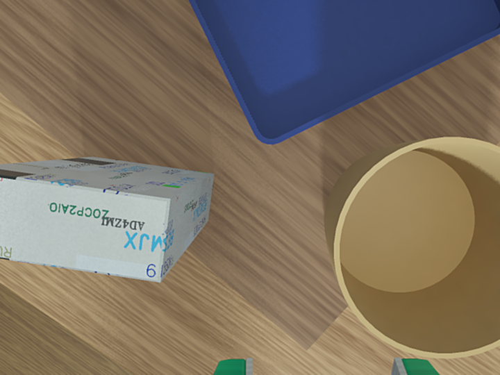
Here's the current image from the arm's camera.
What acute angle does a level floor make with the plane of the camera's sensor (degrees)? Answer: 6
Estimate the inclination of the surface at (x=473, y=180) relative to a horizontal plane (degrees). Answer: 85
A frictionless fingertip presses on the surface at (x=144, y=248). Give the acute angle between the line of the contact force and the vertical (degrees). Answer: 0
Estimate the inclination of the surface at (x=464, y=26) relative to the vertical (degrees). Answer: 90
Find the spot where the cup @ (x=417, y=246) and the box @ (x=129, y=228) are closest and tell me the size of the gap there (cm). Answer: 5.5
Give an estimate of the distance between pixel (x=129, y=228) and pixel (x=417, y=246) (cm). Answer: 15.8
